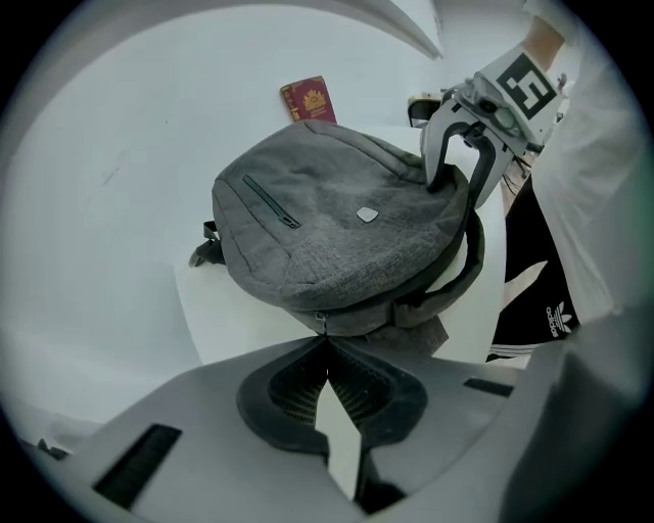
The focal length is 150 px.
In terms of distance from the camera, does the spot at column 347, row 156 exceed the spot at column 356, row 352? yes
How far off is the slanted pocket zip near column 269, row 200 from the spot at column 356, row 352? 9.1 inches
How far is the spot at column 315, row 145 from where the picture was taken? 9.7 inches
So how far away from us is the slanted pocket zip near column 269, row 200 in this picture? 8.8 inches
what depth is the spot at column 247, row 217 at 8.4 inches
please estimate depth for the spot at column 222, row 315 7.9 inches
